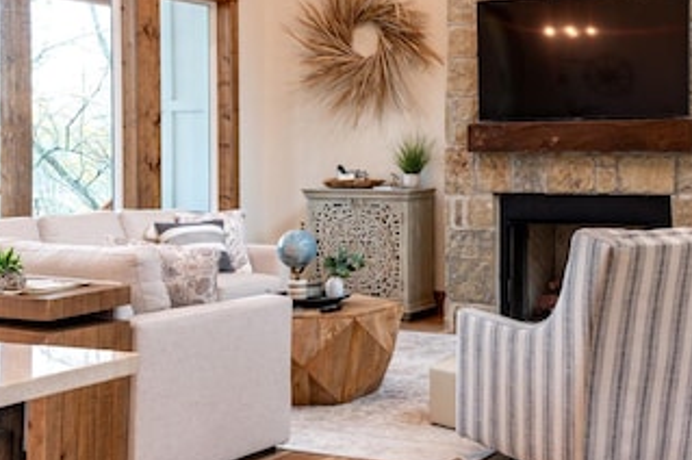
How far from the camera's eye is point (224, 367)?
3910 millimetres

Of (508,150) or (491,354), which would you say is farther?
(508,150)

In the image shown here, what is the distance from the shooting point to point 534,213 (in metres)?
7.03

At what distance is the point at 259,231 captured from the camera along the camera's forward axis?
8.60 metres

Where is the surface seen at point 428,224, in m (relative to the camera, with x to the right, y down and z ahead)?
(0.57, -0.04, 7.83)

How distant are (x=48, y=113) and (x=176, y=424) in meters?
3.71

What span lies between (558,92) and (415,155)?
1.25m

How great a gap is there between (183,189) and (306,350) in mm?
3448

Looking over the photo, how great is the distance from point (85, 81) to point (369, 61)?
77.7 inches

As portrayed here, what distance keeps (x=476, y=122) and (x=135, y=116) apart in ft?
7.28

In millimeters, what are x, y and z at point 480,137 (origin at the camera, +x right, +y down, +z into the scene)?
(835, -572, 7058)

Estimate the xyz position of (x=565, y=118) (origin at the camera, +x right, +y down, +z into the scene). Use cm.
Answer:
(133, -68, 689)

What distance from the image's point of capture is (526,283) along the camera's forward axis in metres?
7.26

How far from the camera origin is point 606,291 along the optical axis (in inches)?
132

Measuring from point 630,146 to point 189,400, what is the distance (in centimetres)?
365

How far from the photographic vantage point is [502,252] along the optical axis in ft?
23.4

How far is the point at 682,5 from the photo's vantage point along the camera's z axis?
253 inches

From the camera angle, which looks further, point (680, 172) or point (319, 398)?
point (680, 172)

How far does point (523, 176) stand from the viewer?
23.1ft

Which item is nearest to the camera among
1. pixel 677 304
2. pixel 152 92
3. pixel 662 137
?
pixel 677 304

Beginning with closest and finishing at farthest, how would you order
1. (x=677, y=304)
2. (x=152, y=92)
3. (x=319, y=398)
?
(x=677, y=304) < (x=319, y=398) < (x=152, y=92)

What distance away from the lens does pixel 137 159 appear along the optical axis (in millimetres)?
7521

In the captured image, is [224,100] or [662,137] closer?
[662,137]
